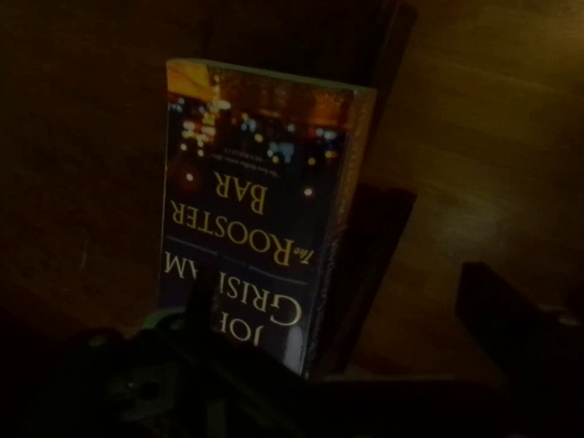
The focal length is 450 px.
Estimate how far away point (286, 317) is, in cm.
25.6
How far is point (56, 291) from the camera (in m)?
0.388
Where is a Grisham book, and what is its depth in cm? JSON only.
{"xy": [269, 126], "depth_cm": 22.6}
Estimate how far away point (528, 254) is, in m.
0.224
